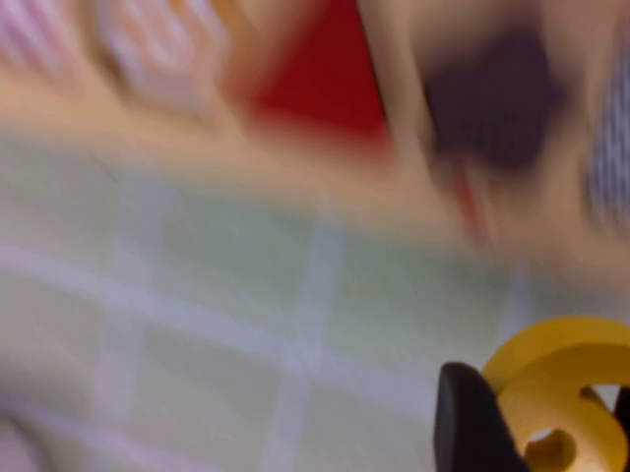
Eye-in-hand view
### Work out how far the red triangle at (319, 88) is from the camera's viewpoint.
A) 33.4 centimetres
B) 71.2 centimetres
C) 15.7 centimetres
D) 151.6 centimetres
C

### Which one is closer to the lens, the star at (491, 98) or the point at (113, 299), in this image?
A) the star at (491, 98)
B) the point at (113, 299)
A

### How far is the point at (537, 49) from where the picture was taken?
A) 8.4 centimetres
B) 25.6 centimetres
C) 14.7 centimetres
C

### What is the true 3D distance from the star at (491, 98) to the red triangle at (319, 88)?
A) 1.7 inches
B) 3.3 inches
A

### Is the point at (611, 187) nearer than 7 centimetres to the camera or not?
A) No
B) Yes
A

